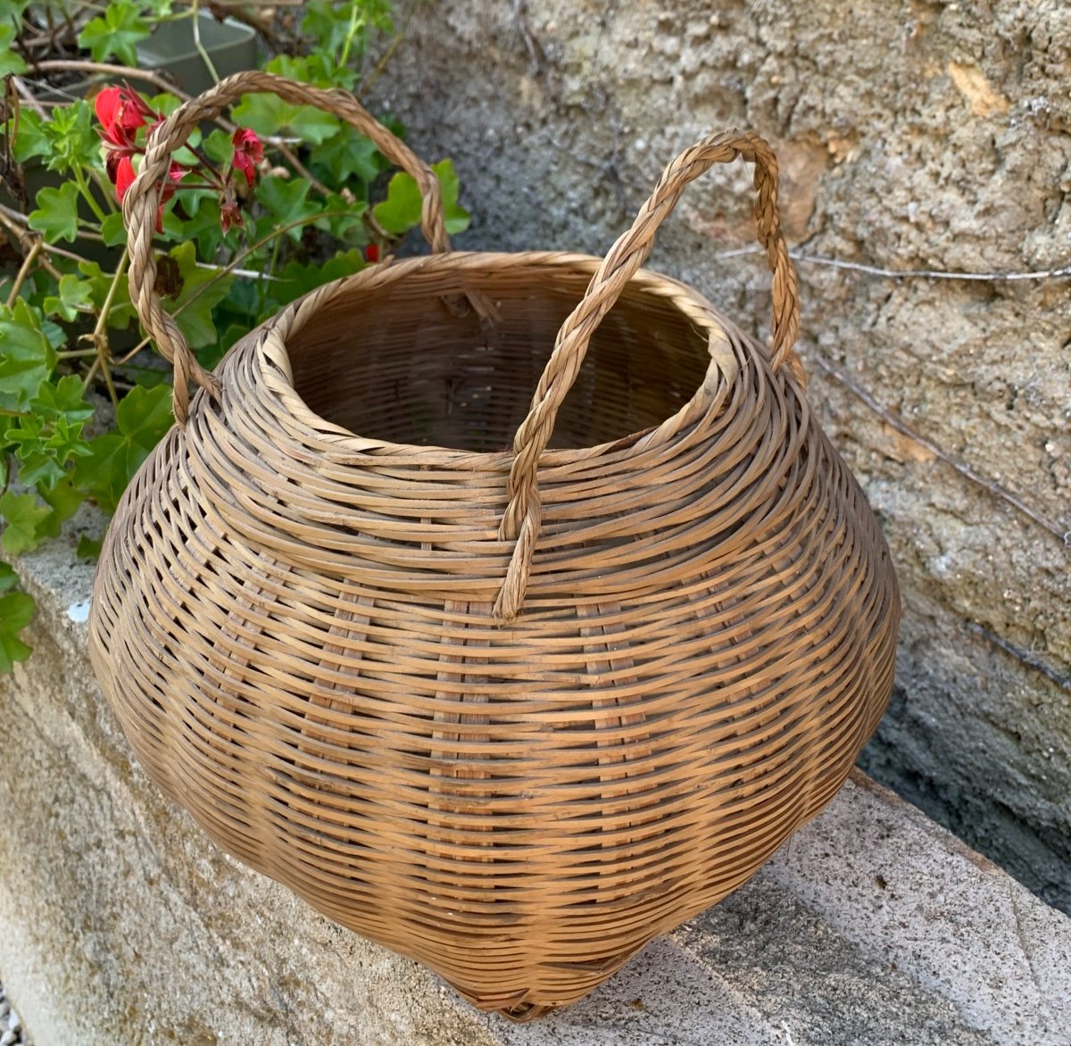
Where along the depth axis is the coiled rope handle at column 605, row 302, counting from the camera? Roughly is fine. Answer: About 56 centimetres
Where along the depth axis is the wicker basket, counting from the camera? Roughly is fine. Answer: About 58 centimetres
Find the true width of the wicker basket. Roughly is fine. Answer: About 30 centimetres
Length of the coiled rope handle at column 605, row 302? Roughly is fine. Answer: About 20 centimetres
Let me check the distance from the coiled rope handle at column 605, row 302 to the wicker basket at column 496, row 593. Roughly is fine. Answer: About 11 centimetres
